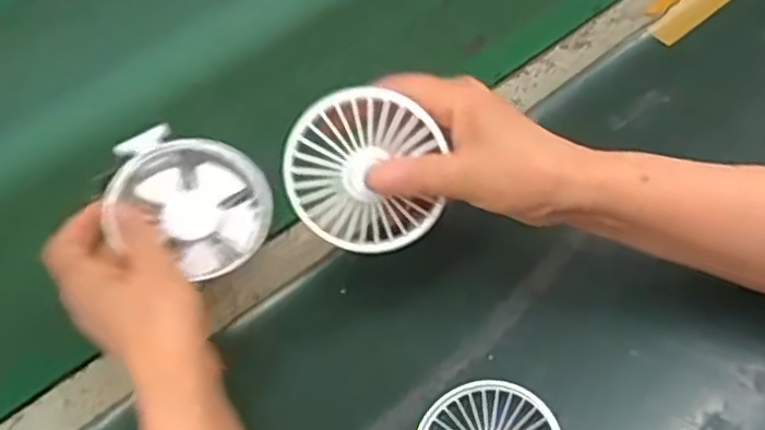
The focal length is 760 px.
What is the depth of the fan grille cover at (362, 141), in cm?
41.1
